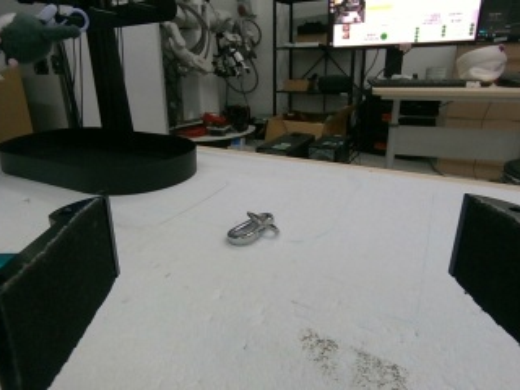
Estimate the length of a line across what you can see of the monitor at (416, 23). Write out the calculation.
Real span: about 58.9 cm
Edges: (329, 23), (476, 23)
Span in the image = 476 - 329 = 147 px
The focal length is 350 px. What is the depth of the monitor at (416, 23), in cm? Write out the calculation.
Depth = focal length * real span / span in the image = 350 * 58.9 / 147 = 140.2 cm
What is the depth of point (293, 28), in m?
3.148
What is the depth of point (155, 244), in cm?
27.0
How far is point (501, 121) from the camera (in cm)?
188.2
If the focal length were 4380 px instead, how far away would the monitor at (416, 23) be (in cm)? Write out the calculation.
Depth = focal length * real span / span in the image = 4380 * 58.9 / 147 = 1755.0 cm
